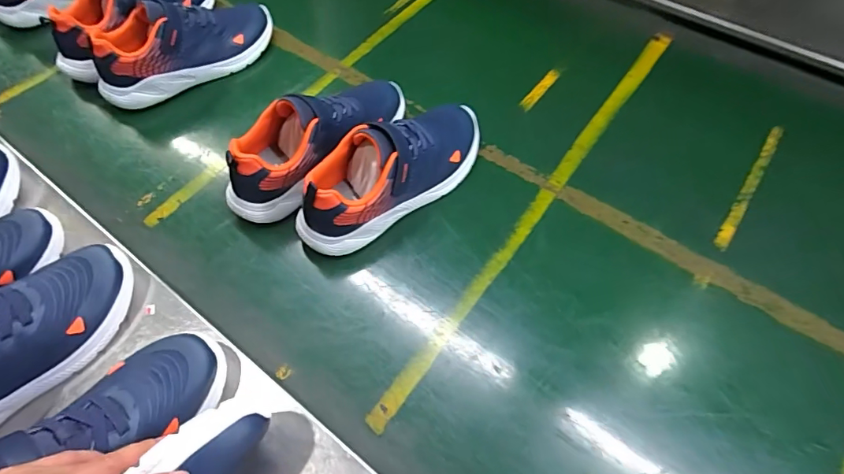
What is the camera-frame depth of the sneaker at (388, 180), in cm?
52.9
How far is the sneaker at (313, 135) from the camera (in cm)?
55.5
